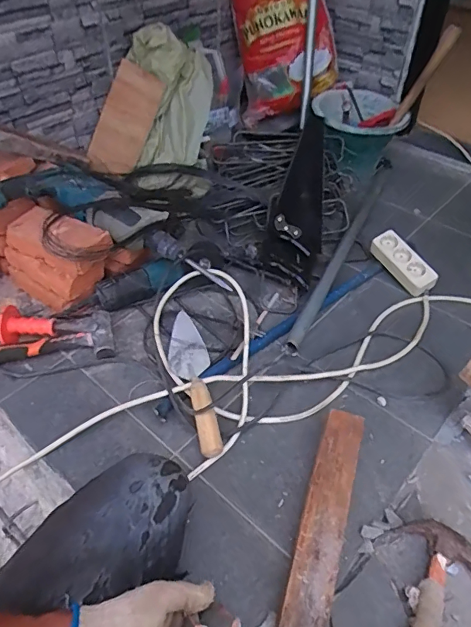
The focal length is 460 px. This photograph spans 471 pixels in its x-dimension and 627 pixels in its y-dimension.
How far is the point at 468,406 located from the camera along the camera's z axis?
796 mm

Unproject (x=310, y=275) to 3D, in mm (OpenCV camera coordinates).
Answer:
(159, -81, 975)

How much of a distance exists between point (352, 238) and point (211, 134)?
0.452 m

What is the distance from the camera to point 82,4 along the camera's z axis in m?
1.027

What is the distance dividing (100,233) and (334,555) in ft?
2.225

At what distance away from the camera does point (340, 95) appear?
4.090 feet

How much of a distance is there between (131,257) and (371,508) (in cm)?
64.9

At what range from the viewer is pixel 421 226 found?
113.1 centimetres

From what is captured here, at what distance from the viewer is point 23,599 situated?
0.448 m

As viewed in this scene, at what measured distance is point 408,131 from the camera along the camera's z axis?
1.382 metres

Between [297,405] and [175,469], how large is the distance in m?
0.270

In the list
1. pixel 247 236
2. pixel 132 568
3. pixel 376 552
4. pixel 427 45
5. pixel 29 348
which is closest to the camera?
pixel 132 568

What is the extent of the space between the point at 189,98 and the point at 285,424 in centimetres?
78.4

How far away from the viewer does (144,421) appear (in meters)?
0.763

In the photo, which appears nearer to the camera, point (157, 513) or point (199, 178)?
point (157, 513)

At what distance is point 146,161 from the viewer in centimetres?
113.1

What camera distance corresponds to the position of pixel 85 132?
1.166 meters

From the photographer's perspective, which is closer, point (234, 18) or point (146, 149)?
point (146, 149)

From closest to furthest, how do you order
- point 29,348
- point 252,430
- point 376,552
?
point 376,552 → point 252,430 → point 29,348

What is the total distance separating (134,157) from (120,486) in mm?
843

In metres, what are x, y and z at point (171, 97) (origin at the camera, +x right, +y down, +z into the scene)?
(-0.148, -0.504, 1.079)

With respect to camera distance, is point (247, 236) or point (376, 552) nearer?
point (376, 552)

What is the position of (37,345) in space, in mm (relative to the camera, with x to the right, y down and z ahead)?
(-361, 60, 838)
